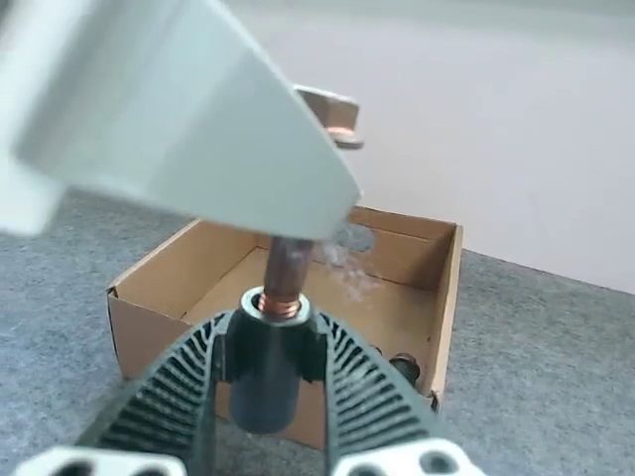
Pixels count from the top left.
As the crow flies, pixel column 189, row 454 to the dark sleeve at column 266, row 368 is four centimetres.
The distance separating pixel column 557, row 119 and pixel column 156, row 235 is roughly thirty-eight centimetres.
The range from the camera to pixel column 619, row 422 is twenty-eight centimetres.
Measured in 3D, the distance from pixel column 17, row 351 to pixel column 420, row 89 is thirty-eight centimetres.
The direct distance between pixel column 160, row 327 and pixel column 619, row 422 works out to twenty-eight centimetres.
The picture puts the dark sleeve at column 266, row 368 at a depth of eleven centimetres.
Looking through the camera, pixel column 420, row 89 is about forty-one centimetres away.
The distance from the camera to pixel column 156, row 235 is forty-five centimetres.
